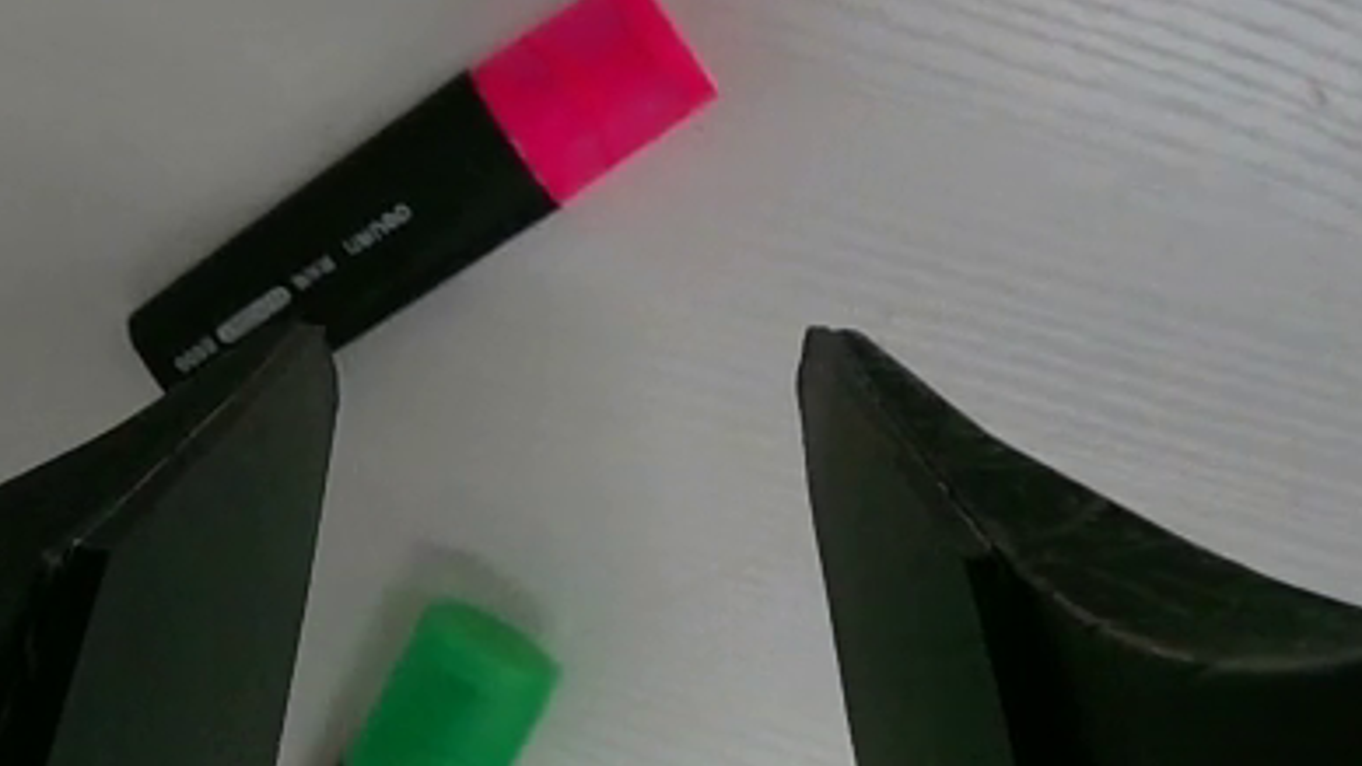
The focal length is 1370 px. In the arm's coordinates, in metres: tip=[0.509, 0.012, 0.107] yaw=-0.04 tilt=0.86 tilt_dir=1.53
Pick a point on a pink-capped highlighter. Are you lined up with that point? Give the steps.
Pink-capped highlighter: at (502, 148)
Where the gripper would land if lowered straight down: (585, 282)
Offset right in the picture ≈ -0.013 m
Offset up in the picture ≈ 0.023 m
Picture right, in the arm's axes = (cos(yaw), sin(yaw)) = (cos(-0.04), sin(-0.04)) = (0.999, -0.040)
Picture up, in the arm's axes = (-sin(yaw), cos(yaw)) = (0.040, 0.999)
Move = offset right · picture right + offset up · picture up = -0.013 · (0.999, -0.040) + 0.023 · (0.040, 0.999) = (-0.012, 0.023) m
Goal = tip + move = (0.509, 0.012) + (-0.012, 0.023) = (0.497, 0.035) m
Distance to move = √((-0.012)² + 0.023²) = 0.026 m
Lined up (within 0.02 m)? 0.026 ≥ 0.02, so no
